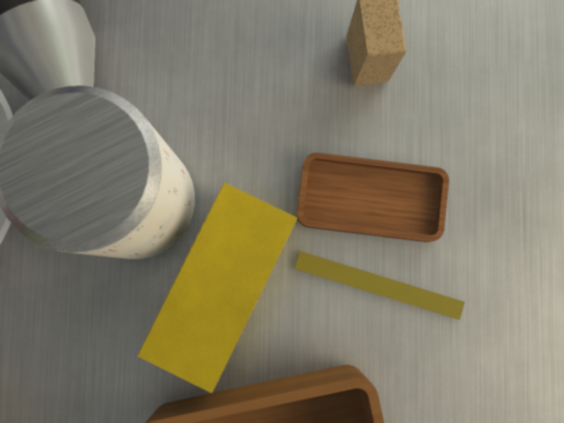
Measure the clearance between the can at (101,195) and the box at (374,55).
0.11m
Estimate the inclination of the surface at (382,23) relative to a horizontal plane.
0°
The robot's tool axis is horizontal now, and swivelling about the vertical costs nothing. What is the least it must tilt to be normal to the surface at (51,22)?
62°
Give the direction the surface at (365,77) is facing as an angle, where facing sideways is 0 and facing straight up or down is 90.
0°
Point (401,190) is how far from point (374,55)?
0.08m
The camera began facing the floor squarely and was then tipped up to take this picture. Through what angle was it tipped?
5°
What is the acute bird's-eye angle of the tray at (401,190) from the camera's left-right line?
7°
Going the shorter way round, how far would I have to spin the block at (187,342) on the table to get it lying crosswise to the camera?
64°
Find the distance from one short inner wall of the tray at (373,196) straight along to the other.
0.07m
